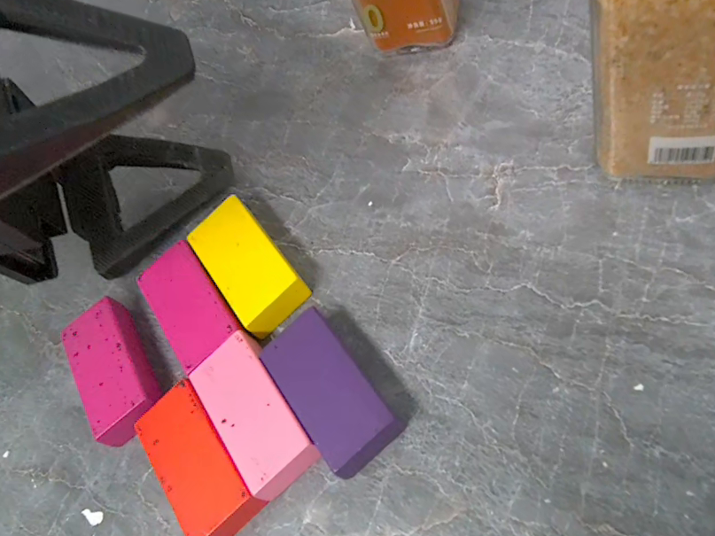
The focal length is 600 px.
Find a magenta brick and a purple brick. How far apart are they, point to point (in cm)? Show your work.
Magenta brick: pixel (195, 315), depth ≈ 26.0 cm
Purple brick: pixel (337, 404), depth ≈ 22.4 cm
Difference across the image ≈ 7.4 cm
Depth difference = 26.0 − 22.4 = 3.6 cm
Total distance = √(difference across the image² + depth difference²) = √(7.4² + 3.6²) = 8.2 cm
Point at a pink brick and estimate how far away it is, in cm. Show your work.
Pixel: (118, 385)
Opposite edges: (90, 309), (134, 433)
Size in pixels = √((134 − 90)² + (433 − 309)²) = 132 px
Actual size ≈ 6.1 cm
Distance = focal length × actual size / size in pixels = 600 × 6.1 / 132 = 27.7 cm
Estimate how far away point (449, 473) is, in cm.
21.8
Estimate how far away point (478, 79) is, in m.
0.277
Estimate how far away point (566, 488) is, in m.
0.204
